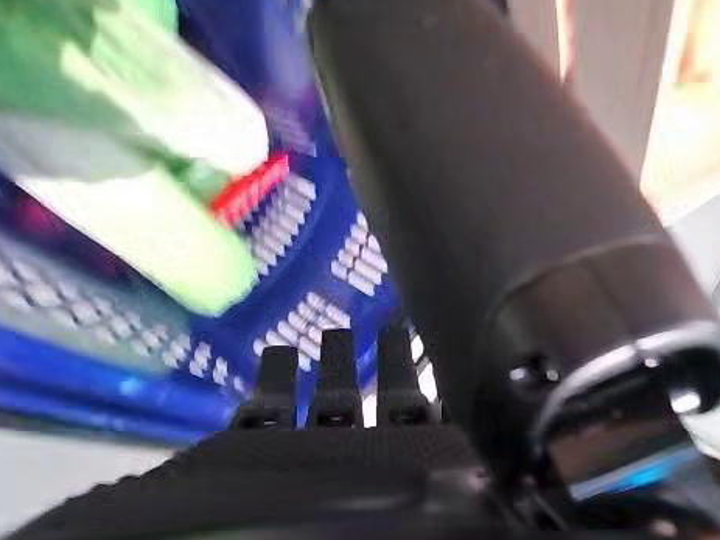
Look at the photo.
Q1. Tell me the distance from the viewpoint to the spot at (608,24). Give it in centimetres. No need to be exact. Answer in JSON.
A1. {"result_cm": 25}

Q2. Do you think the spot at (618,13) or the spot at (223,198) is closer to the camera? Answer in JSON.
A2. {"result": "spot at (618,13)"}

Q3. does the spot at (280,145) sit closer to the lens than the spot at (675,190) does
Answer in JSON.
A3. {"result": false}

Q4. If I'm looking through this camera, how far away is the spot at (439,157)? Give it in centimetres. No need to be exact. Answer in JSON.
A4. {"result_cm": 6}

Q5. Let me know the depth of the spot at (492,105). Give it in centimetres. No need to be exact. Answer in JSON.
A5. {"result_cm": 6}

